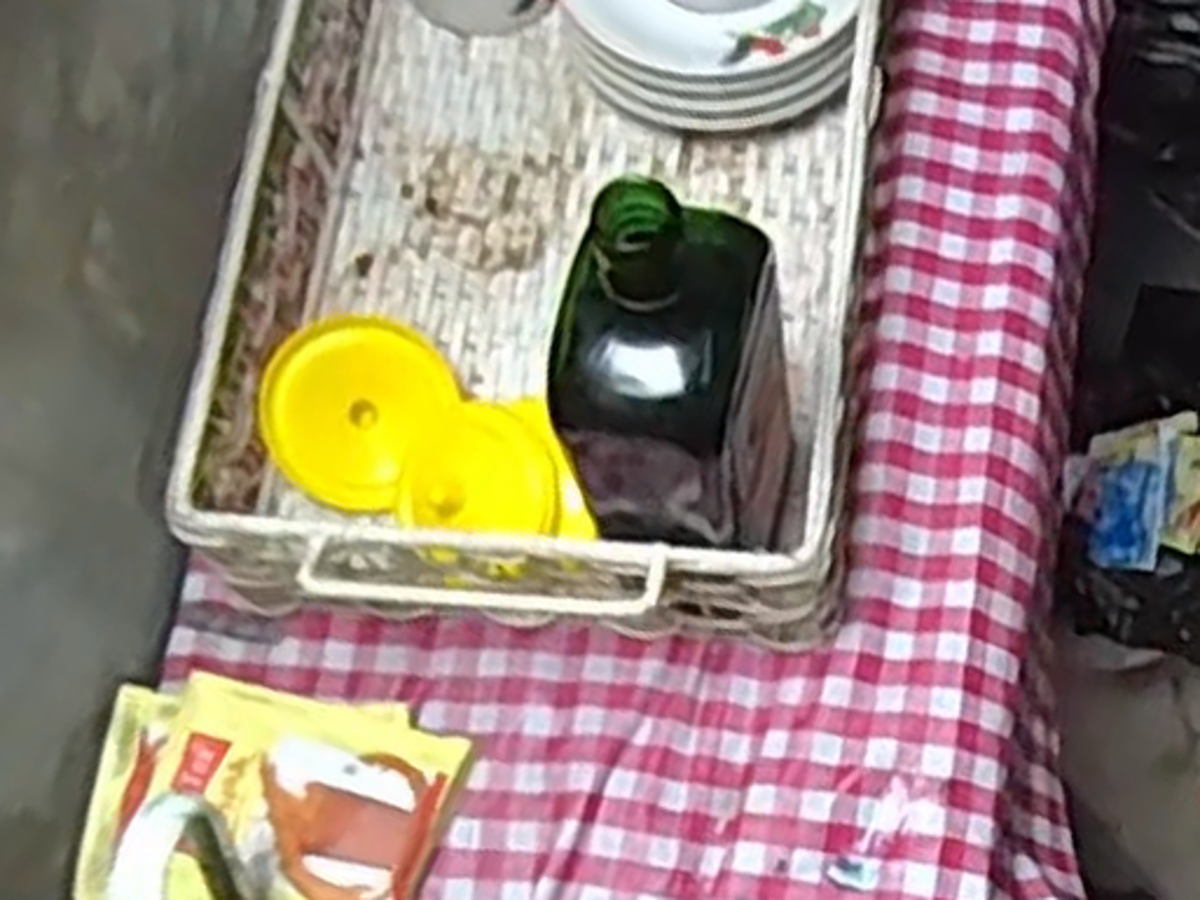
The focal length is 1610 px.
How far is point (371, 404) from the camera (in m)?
0.676
